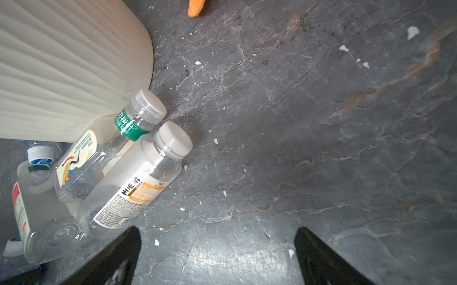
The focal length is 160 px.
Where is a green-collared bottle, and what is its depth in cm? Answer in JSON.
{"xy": [99, 152], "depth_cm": 18.2}
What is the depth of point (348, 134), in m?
0.143
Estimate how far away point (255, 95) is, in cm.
18.0
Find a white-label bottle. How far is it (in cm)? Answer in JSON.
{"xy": [131, 188], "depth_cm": 16.1}
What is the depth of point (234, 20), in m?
0.203
